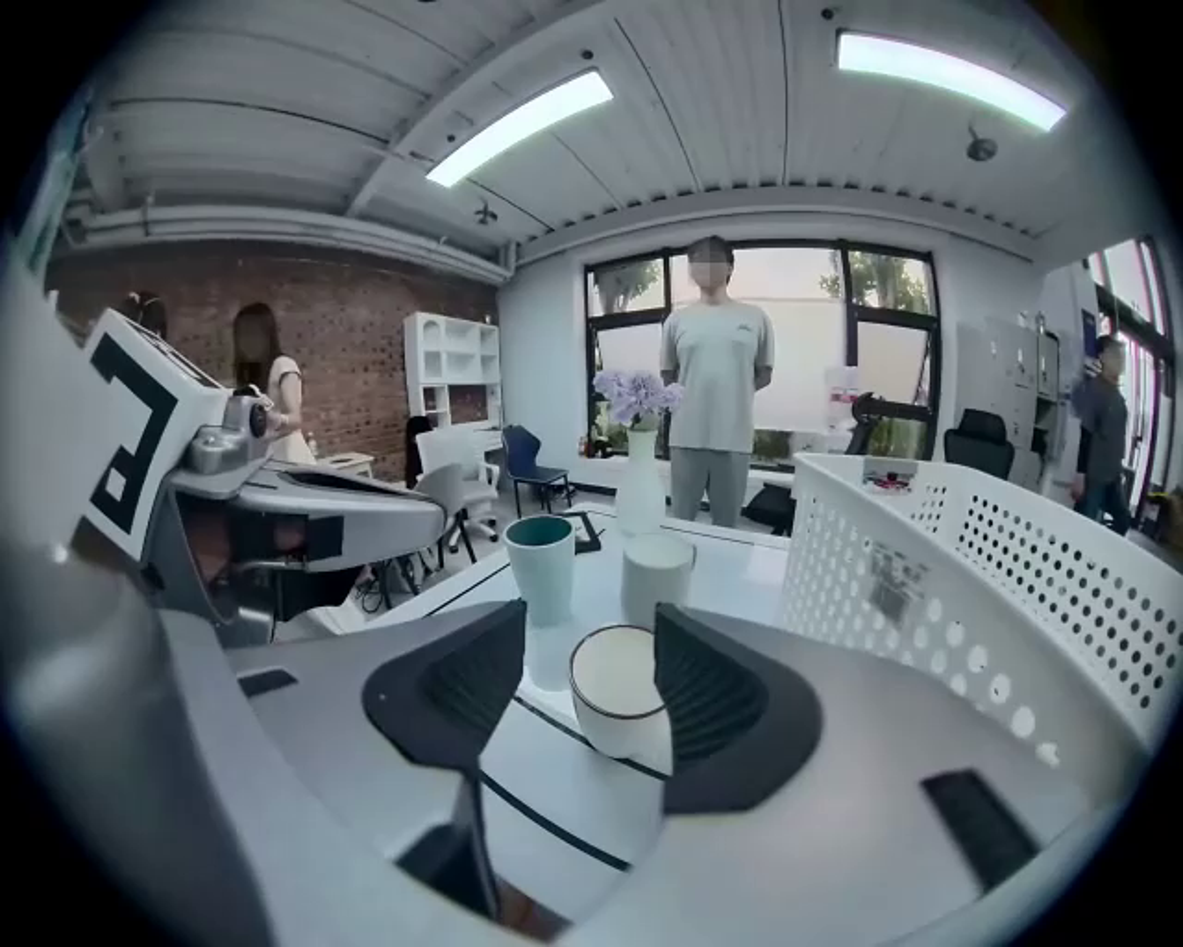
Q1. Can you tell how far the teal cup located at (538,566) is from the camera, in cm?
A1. I'd say 28.1 cm.

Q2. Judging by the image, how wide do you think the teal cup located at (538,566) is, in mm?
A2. Something like 65 mm.

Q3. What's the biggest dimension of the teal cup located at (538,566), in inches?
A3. My estimate is 5.3 in.

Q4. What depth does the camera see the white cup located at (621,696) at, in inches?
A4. Approximately 5.5 in.

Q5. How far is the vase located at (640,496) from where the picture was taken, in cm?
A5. About 52.0 cm.

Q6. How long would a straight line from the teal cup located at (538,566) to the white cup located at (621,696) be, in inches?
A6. It comes to 6.4 in.

